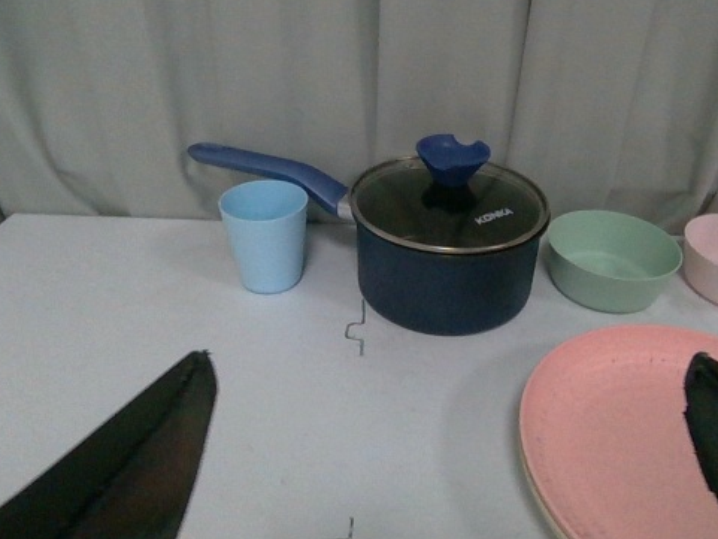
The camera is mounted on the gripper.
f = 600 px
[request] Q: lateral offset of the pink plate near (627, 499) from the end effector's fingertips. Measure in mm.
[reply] For the pink plate near (627, 499): 139 millimetres right.
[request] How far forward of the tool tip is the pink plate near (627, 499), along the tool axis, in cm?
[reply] Close to 15.1 centimetres.
